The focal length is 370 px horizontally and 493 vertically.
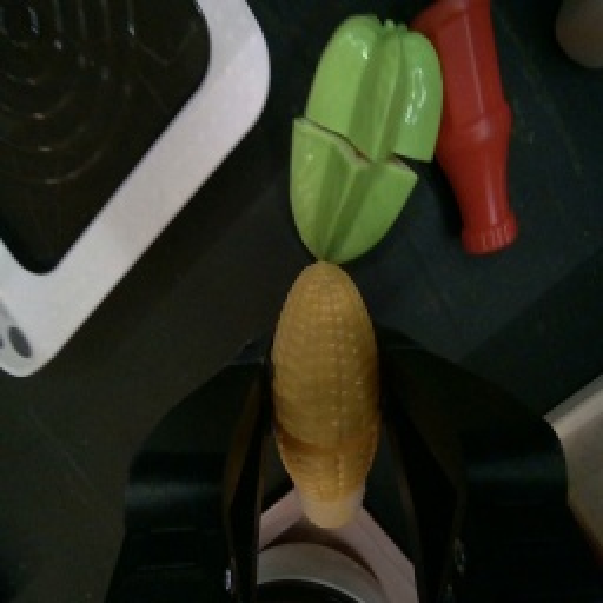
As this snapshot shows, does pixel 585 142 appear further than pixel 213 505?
Yes

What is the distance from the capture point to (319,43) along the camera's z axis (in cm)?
14.1

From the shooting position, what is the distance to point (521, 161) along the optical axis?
152mm

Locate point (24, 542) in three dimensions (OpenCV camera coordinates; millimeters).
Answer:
(-156, 102, 205)

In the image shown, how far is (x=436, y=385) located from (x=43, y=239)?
16.2cm

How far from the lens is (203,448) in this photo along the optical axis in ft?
0.250

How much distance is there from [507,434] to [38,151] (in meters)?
0.180

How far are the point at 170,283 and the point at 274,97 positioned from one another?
7.5cm

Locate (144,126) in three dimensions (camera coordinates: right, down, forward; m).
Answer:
(-0.062, -0.050, 0.143)

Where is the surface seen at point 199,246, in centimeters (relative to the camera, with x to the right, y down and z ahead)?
(-4.5, -1.7, 16.1)

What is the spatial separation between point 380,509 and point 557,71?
17.2 centimetres

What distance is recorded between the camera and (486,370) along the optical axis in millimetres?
171

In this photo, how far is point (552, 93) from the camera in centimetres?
14.7

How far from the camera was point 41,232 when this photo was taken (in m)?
0.156

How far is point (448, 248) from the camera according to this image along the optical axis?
0.527ft

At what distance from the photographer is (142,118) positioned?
0.466 ft

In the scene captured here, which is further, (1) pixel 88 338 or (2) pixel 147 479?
(1) pixel 88 338

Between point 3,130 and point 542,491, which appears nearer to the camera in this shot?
point 542,491

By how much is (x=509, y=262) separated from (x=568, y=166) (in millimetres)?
37

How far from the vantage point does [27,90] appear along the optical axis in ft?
0.477
